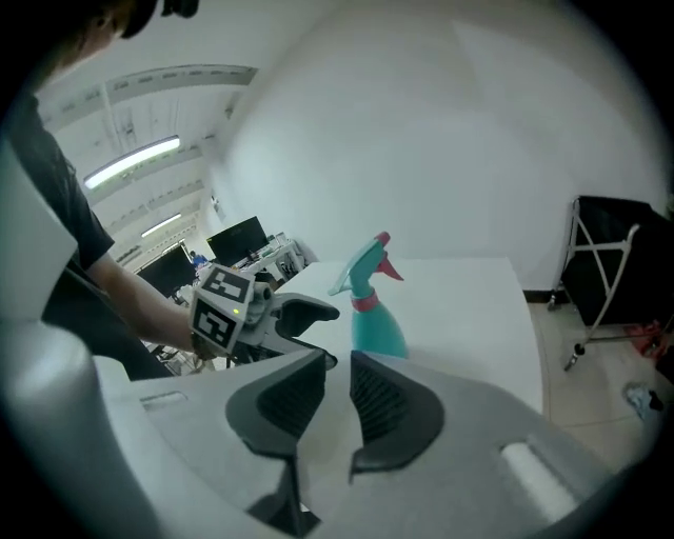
Point to the bottle, then give the depth in inches.
Answer: (374, 313), 8 inches
